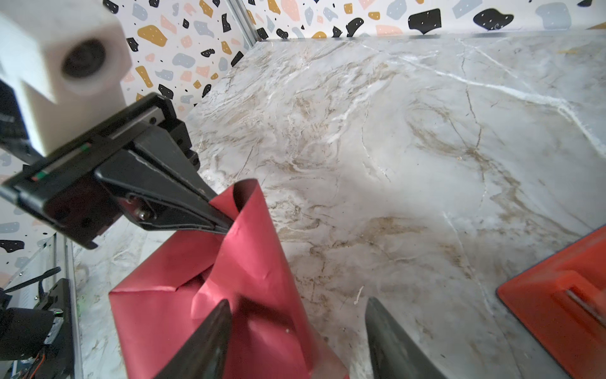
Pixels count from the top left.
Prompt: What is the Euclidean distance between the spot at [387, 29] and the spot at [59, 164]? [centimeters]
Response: about 54.4 cm

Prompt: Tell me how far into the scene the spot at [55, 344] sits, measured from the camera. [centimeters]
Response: about 32.5 cm

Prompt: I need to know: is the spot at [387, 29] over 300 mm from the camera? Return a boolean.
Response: true

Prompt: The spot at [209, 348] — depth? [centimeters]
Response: about 7.0 cm

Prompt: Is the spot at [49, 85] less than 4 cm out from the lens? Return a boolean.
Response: false

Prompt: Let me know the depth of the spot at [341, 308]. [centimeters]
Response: about 21.1 cm

